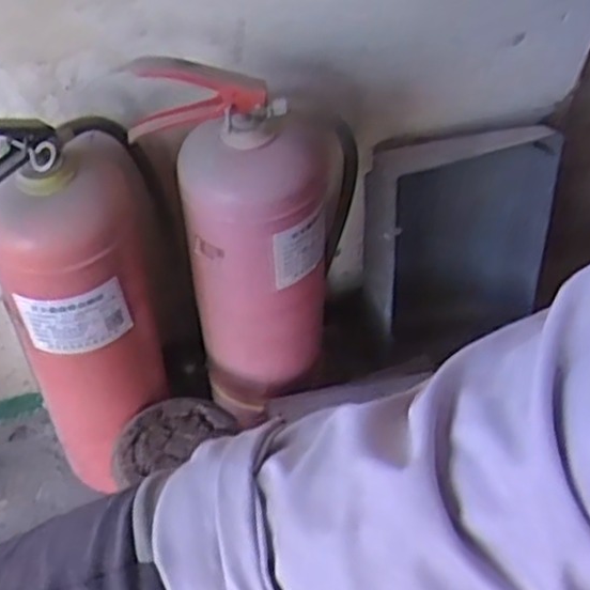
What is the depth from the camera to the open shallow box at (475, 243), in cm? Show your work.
Edge pixels: (442, 136), (440, 358)
Physical size parallel to the image plane ≈ 24.2 cm
Apparent size = sqrt((442 - 440)^2 + (358 - 136)^2) = 222 px
Focal length ≈ 830 px
Depth = focal length * physical size / apparent size = 830 * 24.2 / 222 = 90.5 cm
